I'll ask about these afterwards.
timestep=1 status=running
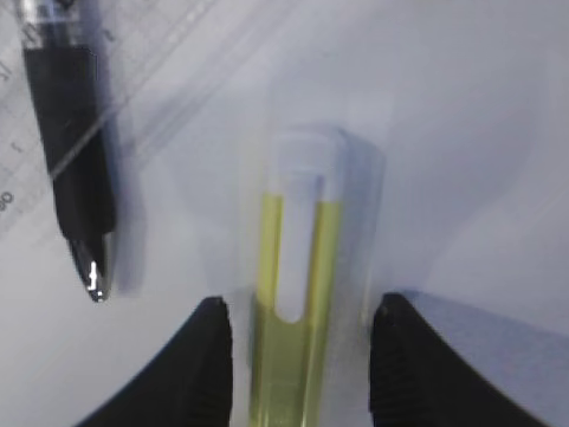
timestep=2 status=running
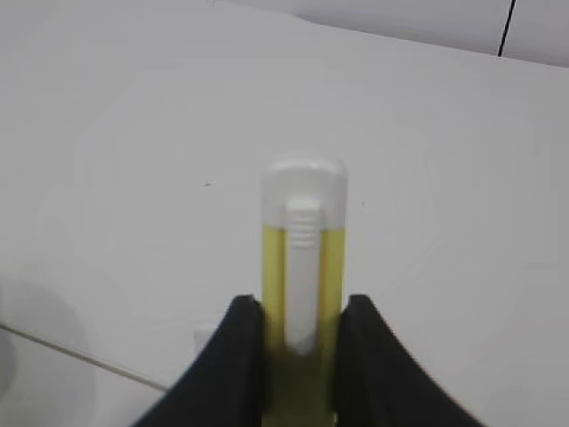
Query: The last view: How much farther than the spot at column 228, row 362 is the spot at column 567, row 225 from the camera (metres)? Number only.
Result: 0.325
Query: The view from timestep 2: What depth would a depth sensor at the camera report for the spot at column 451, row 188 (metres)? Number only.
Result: 0.449
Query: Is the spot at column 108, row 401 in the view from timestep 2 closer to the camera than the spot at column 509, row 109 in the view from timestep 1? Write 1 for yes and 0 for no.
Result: 0
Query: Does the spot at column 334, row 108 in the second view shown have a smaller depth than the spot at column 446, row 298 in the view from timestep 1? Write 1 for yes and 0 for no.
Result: 0
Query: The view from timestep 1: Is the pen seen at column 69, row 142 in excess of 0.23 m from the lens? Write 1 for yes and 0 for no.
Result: 0
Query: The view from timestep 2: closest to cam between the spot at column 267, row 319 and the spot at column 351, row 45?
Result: spot at column 267, row 319
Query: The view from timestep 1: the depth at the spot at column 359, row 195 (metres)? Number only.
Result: 0.117
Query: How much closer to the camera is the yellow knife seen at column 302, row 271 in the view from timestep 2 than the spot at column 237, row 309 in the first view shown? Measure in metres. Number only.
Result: 0.022
